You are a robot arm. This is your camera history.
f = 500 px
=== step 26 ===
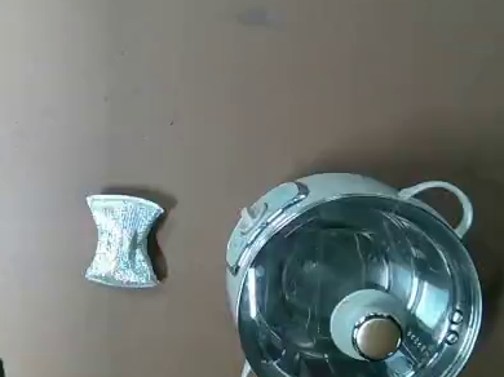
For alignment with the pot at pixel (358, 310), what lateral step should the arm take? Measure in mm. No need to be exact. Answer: right: 163 mm
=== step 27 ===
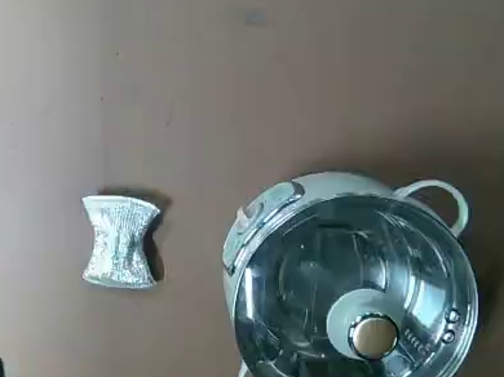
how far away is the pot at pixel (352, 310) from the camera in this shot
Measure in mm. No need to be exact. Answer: about 448 mm
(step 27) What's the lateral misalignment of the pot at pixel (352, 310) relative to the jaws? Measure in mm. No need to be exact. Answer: right: 157 mm
